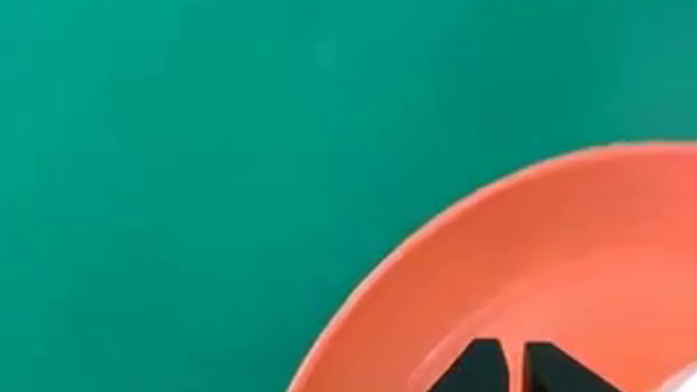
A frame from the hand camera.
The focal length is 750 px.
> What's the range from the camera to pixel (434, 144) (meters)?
Approximately 0.263 meters.
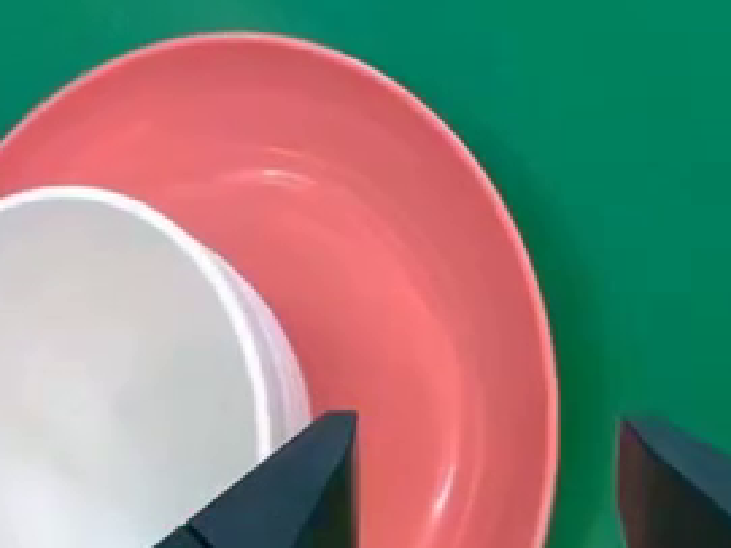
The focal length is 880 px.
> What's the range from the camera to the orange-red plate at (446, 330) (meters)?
Approximately 0.261 meters.
